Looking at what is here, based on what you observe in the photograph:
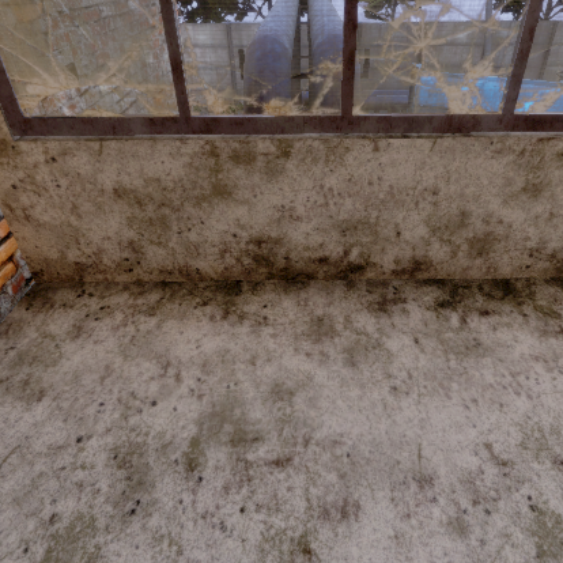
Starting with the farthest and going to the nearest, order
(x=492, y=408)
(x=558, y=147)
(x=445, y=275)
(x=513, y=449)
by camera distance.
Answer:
1. (x=445, y=275)
2. (x=558, y=147)
3. (x=492, y=408)
4. (x=513, y=449)

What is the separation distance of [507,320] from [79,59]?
3.14 meters

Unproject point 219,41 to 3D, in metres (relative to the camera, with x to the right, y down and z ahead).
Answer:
(-2.71, -10.87, 19.57)

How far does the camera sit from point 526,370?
6.06 feet

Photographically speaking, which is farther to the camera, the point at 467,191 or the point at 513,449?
the point at 467,191

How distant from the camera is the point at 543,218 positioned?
2127 millimetres

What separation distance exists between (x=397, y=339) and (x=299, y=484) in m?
0.83

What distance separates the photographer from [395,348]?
6.52 ft

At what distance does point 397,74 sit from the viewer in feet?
65.1

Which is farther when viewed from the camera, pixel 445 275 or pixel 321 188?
pixel 445 275

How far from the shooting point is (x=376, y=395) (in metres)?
1.79

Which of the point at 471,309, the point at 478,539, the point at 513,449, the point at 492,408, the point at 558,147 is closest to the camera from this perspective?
the point at 478,539

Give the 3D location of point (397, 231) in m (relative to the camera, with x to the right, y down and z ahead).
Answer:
(0.61, -0.26, 2.22)

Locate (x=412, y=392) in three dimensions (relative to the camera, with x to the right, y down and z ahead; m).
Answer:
(0.55, 0.46, 1.79)

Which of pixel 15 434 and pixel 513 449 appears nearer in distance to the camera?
pixel 513 449

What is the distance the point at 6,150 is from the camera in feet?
6.77

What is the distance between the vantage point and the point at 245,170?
81.1 inches

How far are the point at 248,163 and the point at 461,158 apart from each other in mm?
998

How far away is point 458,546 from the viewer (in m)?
1.33

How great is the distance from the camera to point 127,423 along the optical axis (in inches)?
69.2

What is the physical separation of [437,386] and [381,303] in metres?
0.56

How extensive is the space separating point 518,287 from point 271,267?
53.4 inches

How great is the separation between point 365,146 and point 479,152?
1.75ft
